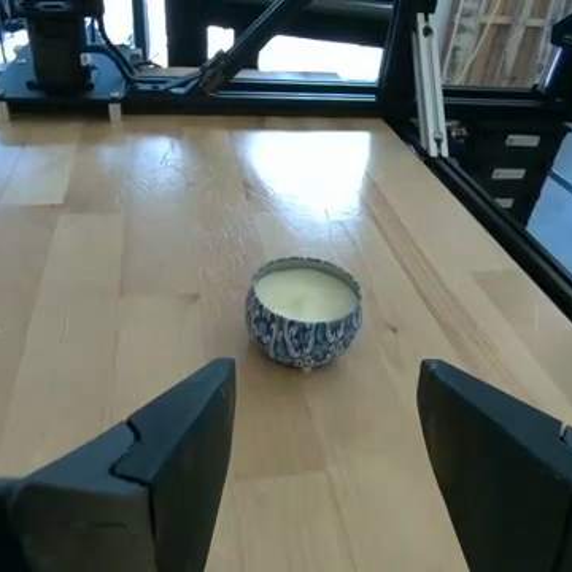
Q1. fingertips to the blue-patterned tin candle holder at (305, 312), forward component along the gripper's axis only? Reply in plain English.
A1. Along the tool axis, the blue-patterned tin candle holder at (305, 312) sits beyond the tool tip by 5.9 inches.

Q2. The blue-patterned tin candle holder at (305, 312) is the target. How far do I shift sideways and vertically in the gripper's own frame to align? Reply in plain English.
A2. The alignment correction needed for the blue-patterned tin candle holder at (305, 312) in the gripper frame is 0.1 inches right and 1.8 inches down.

